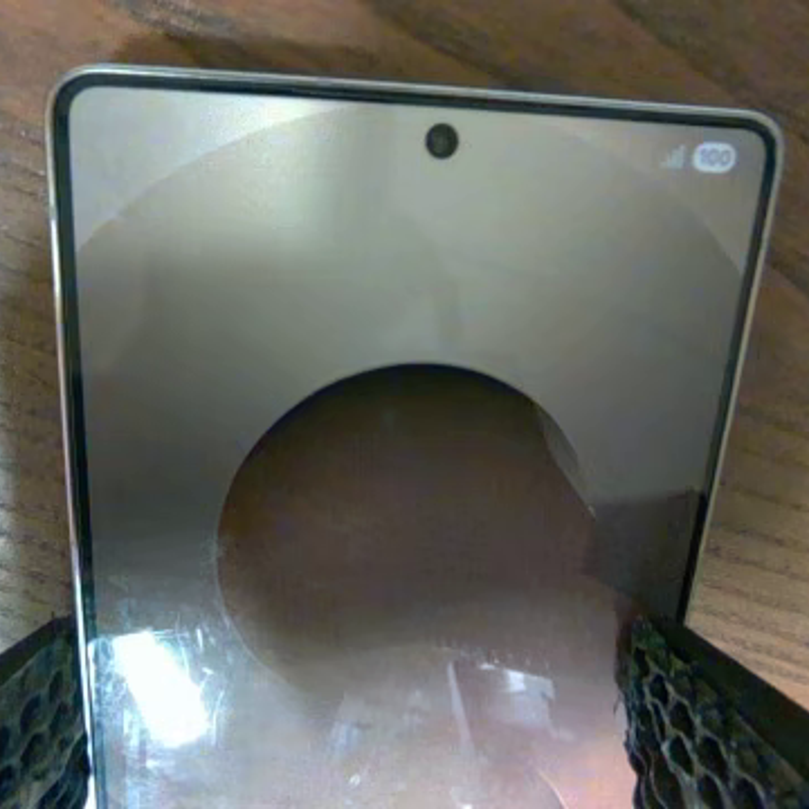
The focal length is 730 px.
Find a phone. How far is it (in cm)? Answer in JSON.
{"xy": [405, 282], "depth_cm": 8.7}
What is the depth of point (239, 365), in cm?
8.7
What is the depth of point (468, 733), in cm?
10.8
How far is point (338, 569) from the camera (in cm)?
9.8
